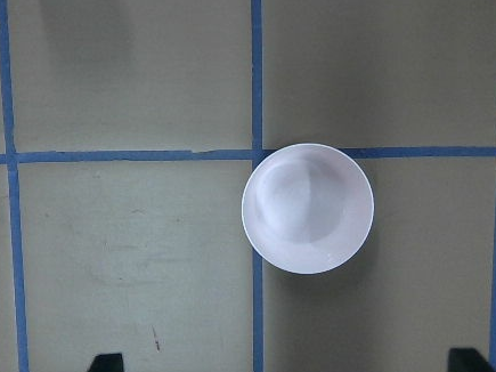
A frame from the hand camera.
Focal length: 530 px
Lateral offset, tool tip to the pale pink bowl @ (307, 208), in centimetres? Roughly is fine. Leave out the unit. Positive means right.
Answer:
5
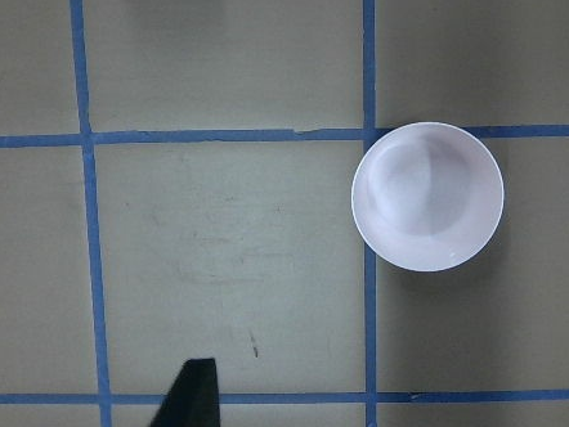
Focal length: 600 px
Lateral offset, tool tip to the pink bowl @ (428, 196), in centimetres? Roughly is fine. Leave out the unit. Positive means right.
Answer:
5
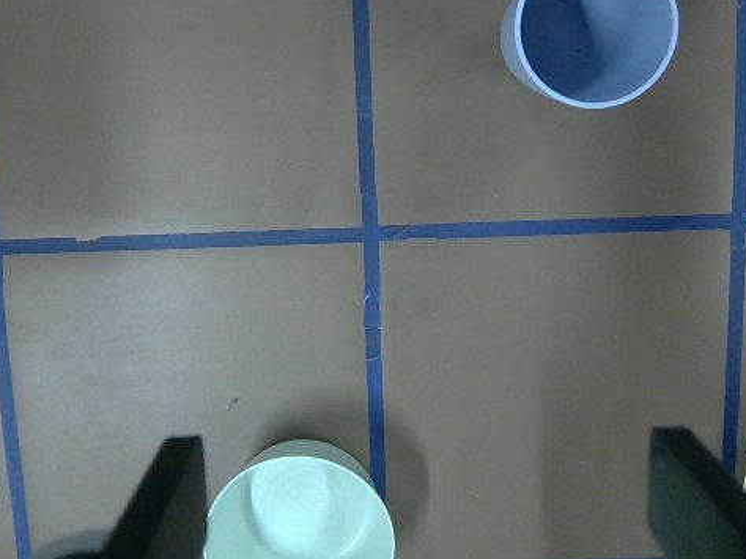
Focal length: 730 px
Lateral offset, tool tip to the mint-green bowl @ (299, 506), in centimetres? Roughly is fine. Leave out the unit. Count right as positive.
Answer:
-6
